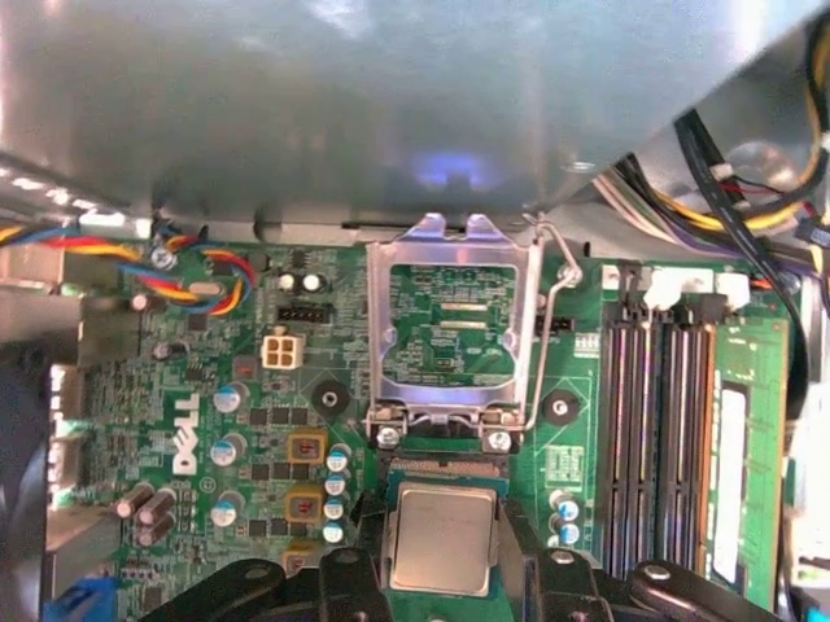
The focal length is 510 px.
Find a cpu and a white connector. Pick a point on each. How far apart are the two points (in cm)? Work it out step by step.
Cpu: at (442, 539), depth ≈ 15.4 cm
White connector: at (278, 351), depth ≈ 15.6 cm
Difference across the image ≈ 7.6 cm
Depth difference = 15.6 - 15.4 = 0.2 cm
Straight-line distance = √(difference across the image² + depth difference²) = √(7.6² + 0.2²) = 7.6 cm
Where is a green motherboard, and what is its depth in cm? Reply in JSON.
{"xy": [260, 455], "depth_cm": 16.7}
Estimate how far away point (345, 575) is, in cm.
9.7
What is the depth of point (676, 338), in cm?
16.3
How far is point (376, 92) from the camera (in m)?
0.071
